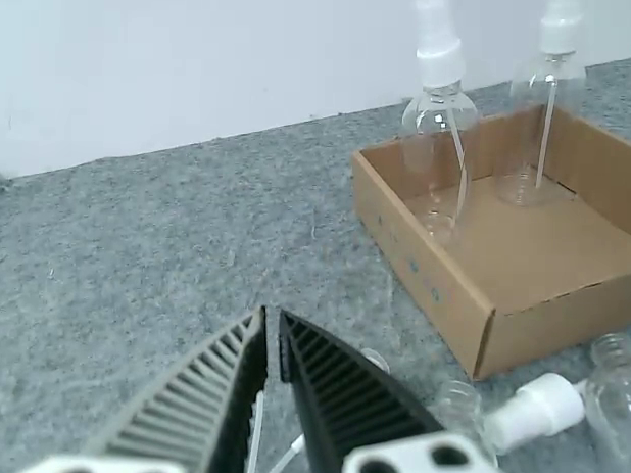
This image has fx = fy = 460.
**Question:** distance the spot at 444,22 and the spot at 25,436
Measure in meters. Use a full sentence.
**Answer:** The distance separating the spot at 444,22 and the spot at 25,436 is roughly 0.286 m.

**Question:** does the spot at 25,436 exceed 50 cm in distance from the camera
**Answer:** No.

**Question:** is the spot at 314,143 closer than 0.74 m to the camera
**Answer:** Yes.

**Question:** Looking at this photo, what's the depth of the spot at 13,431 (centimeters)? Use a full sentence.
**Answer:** Measured from the camera, the spot at 13,431 is 22.8 cm away.

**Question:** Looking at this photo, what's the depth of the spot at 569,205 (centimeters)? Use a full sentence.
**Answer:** Relative to the camera, the spot at 569,205 sits at a depth of 32.0 cm.

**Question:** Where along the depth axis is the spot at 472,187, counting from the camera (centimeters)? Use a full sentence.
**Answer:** Looking through the camera, the spot at 472,187 is about 35.0 cm away.

